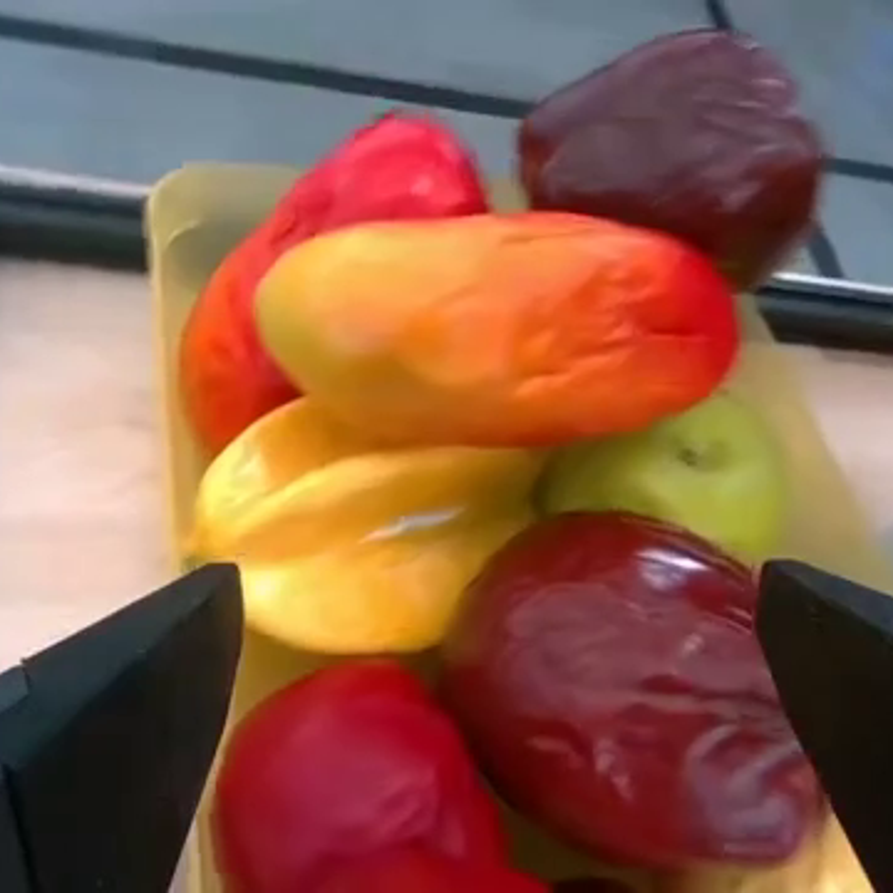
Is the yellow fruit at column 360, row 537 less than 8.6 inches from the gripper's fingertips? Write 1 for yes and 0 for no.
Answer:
1
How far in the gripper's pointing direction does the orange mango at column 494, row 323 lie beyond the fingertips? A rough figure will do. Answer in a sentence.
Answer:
Measured along the approach axis, the fingertips are short of the orange mango at column 494, row 323 by 3 inches.
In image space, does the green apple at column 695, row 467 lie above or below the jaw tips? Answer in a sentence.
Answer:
In the photo, the green apple at column 695, row 467 is above the jaw tips.
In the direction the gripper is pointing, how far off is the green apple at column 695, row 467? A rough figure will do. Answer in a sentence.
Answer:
Moving straight along its axis, the tool tip reaches the level of the green apple at column 695, row 467 after 4 inches.
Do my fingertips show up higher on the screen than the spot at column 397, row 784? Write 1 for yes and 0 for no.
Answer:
1.
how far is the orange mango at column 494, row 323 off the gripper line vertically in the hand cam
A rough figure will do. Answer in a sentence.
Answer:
The TCP, moving up or down in the tool frame to center on the orange mango at column 494, row 323, needs to go 1 inch up.
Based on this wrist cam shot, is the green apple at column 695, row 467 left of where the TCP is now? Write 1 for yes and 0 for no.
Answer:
0
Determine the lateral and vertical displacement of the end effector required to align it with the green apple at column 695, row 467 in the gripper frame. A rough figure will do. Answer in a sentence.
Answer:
In the end effector's frame, pointing the fingers straight at the green apple at column 695, row 467 calls for a shift of 2 inches to the right and 1 inch down.
